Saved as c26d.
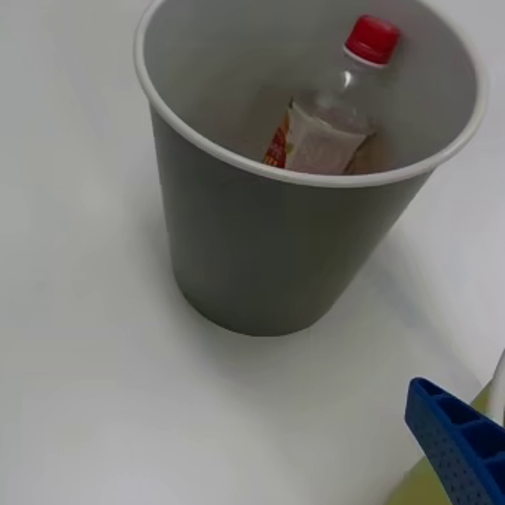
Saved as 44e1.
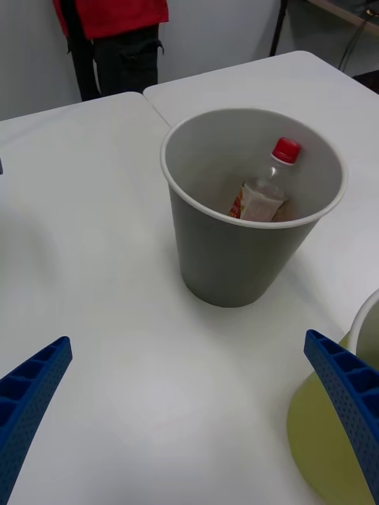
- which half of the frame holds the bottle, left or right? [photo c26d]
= right
